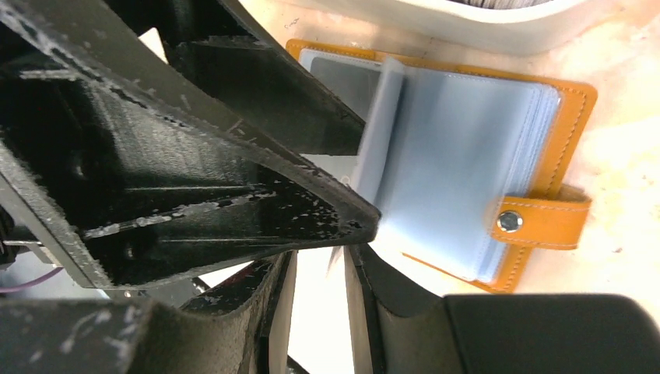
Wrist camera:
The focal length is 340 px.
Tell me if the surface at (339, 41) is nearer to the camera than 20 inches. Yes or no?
Yes

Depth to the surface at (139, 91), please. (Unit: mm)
Approximately 64 millimetres

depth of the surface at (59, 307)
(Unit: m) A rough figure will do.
Approximately 0.03 metres

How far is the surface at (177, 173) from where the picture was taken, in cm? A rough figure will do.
Approximately 9 centimetres

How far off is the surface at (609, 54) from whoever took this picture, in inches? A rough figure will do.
Approximately 5 inches

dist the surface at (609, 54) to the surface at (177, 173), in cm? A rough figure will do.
Approximately 17 centimetres

